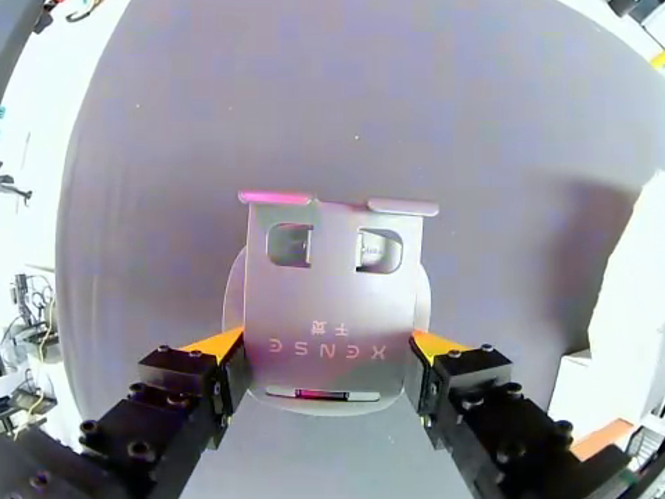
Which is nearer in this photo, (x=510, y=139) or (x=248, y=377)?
(x=248, y=377)

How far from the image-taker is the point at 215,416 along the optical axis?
7.1cm

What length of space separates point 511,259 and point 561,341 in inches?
4.39

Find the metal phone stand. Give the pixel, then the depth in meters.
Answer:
[324, 301], 0.092 meters

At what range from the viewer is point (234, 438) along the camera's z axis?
0.210 metres

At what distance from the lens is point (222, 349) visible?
8.4cm

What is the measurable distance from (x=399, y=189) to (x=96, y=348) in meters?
0.322

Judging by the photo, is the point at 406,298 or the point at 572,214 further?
the point at 572,214

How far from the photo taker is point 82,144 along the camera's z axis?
0.693 ft

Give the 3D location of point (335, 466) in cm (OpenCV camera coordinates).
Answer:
(0.4, 19.6, 21.0)

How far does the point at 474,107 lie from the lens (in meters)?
0.212

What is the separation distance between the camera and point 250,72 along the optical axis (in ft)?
0.696

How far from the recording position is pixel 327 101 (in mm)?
212

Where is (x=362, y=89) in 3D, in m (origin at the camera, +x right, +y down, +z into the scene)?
(0.025, -0.130, 0.212)

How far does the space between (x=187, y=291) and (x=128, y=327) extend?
7.9 cm

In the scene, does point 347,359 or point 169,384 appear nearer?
point 169,384

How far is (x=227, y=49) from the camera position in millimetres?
212

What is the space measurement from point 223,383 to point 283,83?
0.223 m
